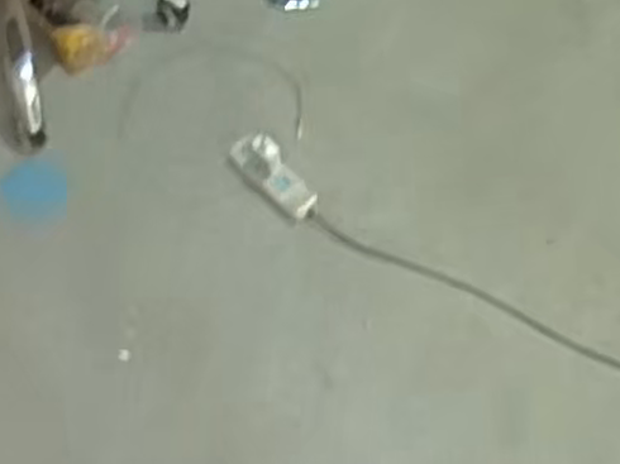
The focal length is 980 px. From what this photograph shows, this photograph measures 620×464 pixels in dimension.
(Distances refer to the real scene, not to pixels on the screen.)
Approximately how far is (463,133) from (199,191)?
1.496 feet

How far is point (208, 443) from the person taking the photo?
141.2 cm

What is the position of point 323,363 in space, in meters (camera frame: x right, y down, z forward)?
(0.020, 0.194, 1.459)

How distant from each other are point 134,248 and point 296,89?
0.405 meters

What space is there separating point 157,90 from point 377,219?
1.470ft

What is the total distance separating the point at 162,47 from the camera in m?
1.751

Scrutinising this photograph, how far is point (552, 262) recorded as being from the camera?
1.585 metres

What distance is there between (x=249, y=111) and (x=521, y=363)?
2.033 feet

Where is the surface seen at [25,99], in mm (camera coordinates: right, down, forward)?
(-464, -217, 1602)

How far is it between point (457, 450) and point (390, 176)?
0.483 meters

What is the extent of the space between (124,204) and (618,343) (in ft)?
2.679

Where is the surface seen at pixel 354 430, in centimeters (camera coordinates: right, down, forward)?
(6.4, 28.3, 141.4)

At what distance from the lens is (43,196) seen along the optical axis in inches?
64.14

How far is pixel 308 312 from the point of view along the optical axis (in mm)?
1493

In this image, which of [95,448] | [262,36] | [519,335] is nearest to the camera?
[95,448]

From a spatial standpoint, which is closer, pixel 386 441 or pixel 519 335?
pixel 386 441

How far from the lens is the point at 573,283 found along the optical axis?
5.143 ft

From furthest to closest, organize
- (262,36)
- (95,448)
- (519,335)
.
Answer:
(262,36), (519,335), (95,448)

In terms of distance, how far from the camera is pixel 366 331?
1511mm

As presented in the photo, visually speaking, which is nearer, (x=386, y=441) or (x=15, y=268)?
(x=386, y=441)

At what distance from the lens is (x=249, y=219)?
1566 millimetres

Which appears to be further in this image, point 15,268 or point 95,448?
point 15,268

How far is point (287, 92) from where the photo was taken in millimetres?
1717
